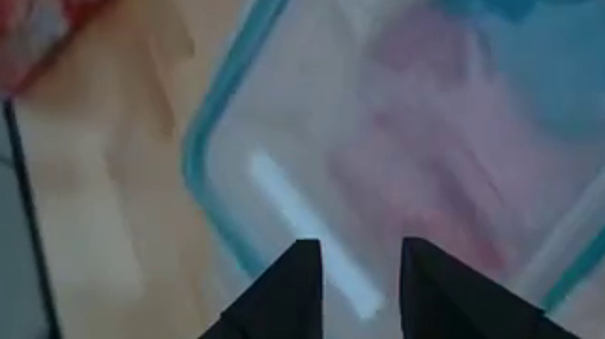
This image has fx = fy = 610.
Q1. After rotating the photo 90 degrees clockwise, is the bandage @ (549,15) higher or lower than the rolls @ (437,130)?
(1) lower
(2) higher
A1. 1

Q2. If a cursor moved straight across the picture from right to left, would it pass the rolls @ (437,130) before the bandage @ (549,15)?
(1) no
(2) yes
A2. 1

